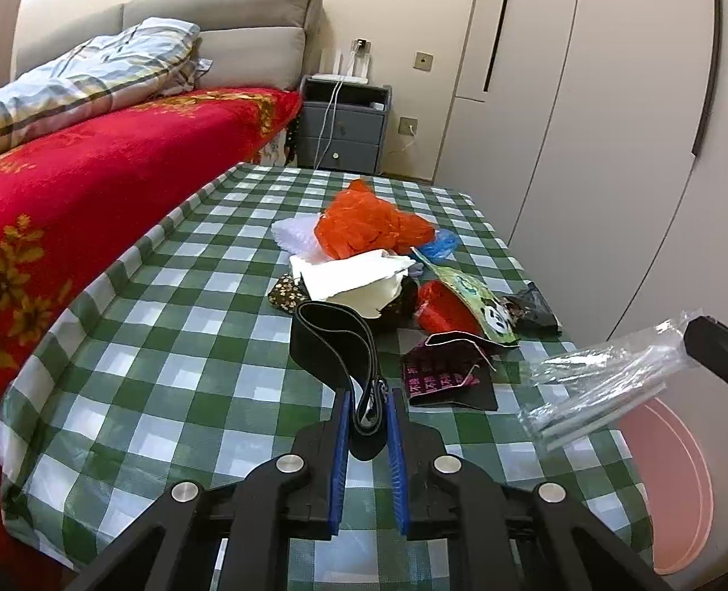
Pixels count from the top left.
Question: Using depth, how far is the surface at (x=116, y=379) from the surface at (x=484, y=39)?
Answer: 59.5 inches

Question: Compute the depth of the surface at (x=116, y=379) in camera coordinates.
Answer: 7.7 inches

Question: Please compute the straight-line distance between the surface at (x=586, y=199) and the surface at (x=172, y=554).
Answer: 28.7 inches

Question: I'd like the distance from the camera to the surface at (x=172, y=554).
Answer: 1.7 inches

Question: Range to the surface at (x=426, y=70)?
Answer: 52.8 inches

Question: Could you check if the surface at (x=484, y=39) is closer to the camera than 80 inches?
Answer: Yep

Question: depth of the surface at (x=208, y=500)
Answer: 2.5 inches

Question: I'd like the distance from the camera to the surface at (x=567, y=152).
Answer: 23.6 inches

